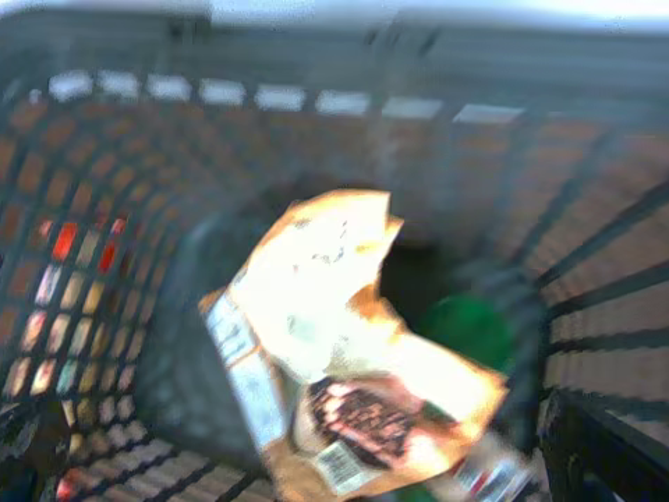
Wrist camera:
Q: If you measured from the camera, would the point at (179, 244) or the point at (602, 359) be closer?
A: the point at (602, 359)
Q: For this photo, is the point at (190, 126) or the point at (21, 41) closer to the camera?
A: the point at (21, 41)
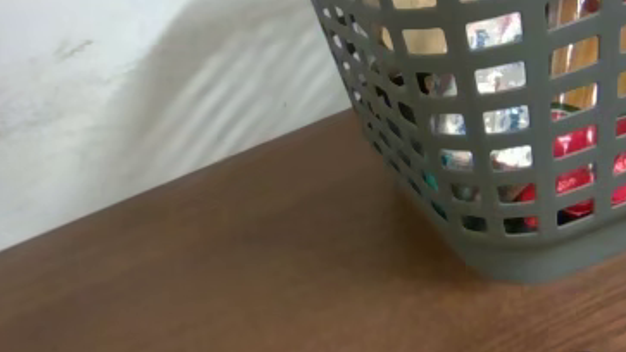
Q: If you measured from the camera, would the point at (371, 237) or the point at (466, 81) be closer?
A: the point at (466, 81)
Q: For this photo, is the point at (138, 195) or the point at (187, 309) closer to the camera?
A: the point at (187, 309)
